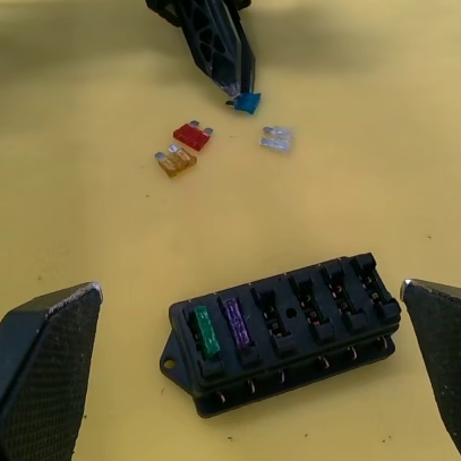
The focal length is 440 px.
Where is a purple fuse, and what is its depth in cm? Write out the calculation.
Position in the image: (232, 312)
Opposite edges: (228, 299), (245, 346)
Size in the image = √((245 − 228)² + (346 − 299)²) = 50 px
Real size ≈ 2.0 cm
Distance = focal length × real size / size in the image = 440 × 2.0 / 50 = 17.6 cm
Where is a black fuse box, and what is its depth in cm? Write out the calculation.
Position in the image: (255, 340)
Opposite edges: (161, 370), (389, 294)
Size in the image = √((389 − 161)² + (370 − 294)²) = 240 px
Real size ≈ 10.2 cm
Distance = focal length × real size / size in the image = 440 × 10.2 / 240 = 18.7 cm
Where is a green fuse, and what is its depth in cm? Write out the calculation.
Position in the image: (203, 316)
Opposite edges: (202, 306), (213, 357)
Size in the image = √((213 − 202)² + (357 − 306)²) = 52 px
Real size ≈ 2.1 cm
Distance = focal length × real size / size in the image = 440 × 2.1 / 52 = 17.8 cm
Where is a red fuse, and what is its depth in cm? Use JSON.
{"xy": [187, 135], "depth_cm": 25.0}
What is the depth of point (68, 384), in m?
0.083
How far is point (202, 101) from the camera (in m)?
0.267
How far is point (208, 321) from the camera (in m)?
0.172
